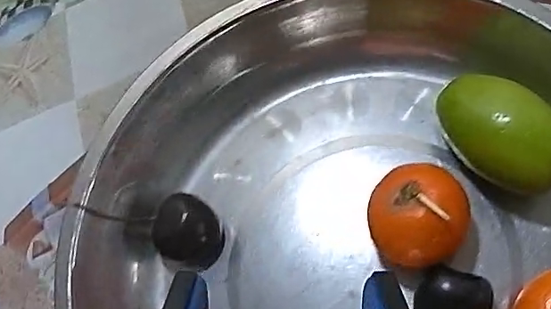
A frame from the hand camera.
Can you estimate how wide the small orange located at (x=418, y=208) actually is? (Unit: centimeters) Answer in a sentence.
To grasp the small orange located at (x=418, y=208), the gripper must open about 3.6 centimeters.
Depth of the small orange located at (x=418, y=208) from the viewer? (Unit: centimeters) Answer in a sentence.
The camera sees the small orange located at (x=418, y=208) at a depth of 17.9 centimeters.
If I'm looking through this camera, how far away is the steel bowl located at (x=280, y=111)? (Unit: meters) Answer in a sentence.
In camera coordinates, the steel bowl located at (x=280, y=111) has a depth of 0.237 meters.
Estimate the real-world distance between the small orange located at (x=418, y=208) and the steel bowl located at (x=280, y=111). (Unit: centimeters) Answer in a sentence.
Measured in 3D, the distance from the small orange located at (x=418, y=208) to the steel bowl located at (x=280, y=111) is 8.3 centimeters.
